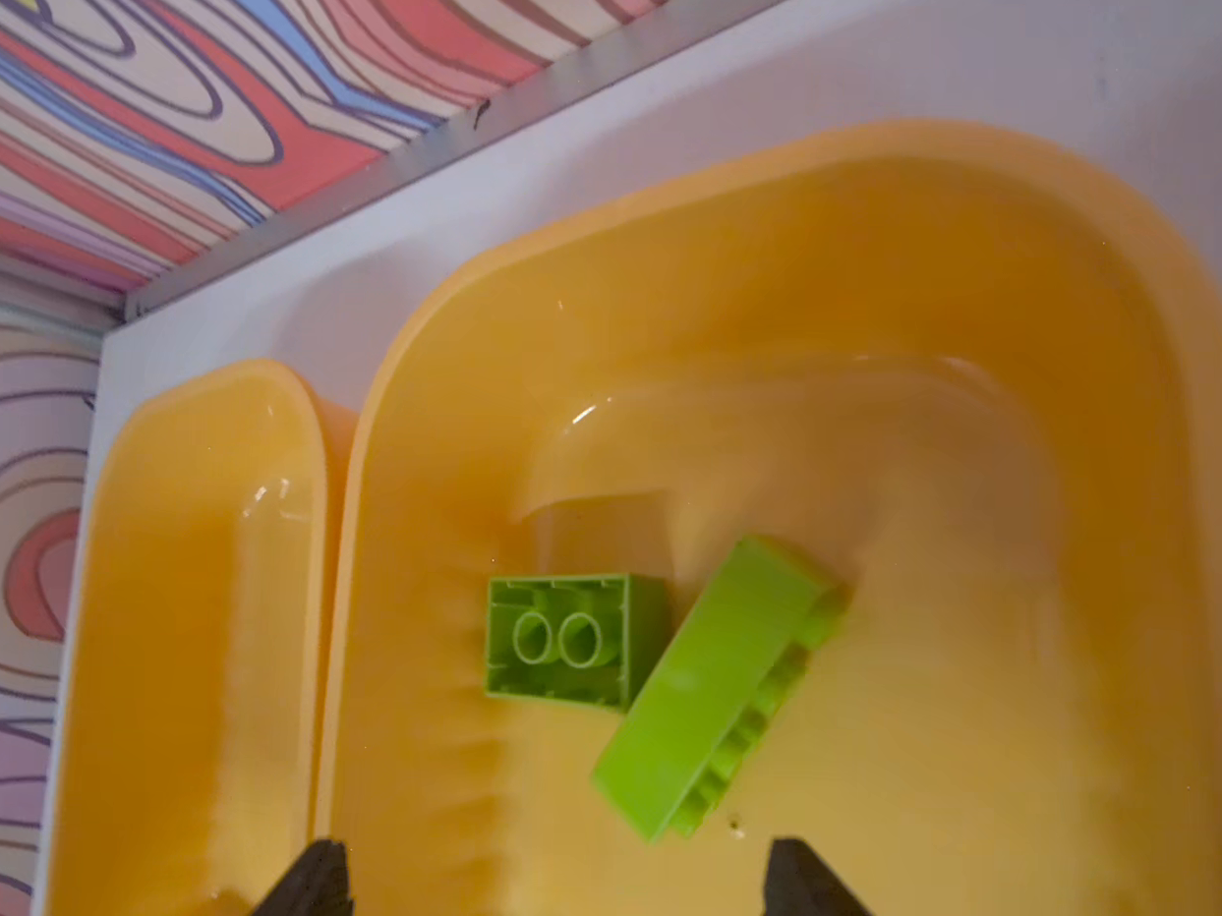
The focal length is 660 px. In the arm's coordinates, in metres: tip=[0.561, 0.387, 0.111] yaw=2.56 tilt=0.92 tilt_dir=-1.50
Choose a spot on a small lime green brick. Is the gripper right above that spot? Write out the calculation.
Small lime green brick: at (772, 605)
Where the gripper would land: (721, 801)
Gap right in the picture ≈ 0.017 m
Gap up in the picture ≈ 0.038 m
Picture right, in the arm's axes = (cos(yaw), sin(yaw)) = (cos(2.56), sin(2.56)) = (-0.836, 0.549)
Picture up, in the arm's axes = (-sin(yaw), cos(yaw)) = (-0.549, -0.836)
Move = gap right · picture right + gap up · picture up = 0.017 · (-0.836, 0.549) + 0.038 · (-0.549, -0.836) = (-0.035, -0.022) m
Target = tip + move = (0.561, 0.387) + (-0.035, -0.022) = (0.526, 0.365) m
Distance to move = √((-0.035)² + (-0.022)²) = 0.041 m
Lined up (within 0.02 m)? 0.041 ≥ 0.02, so no
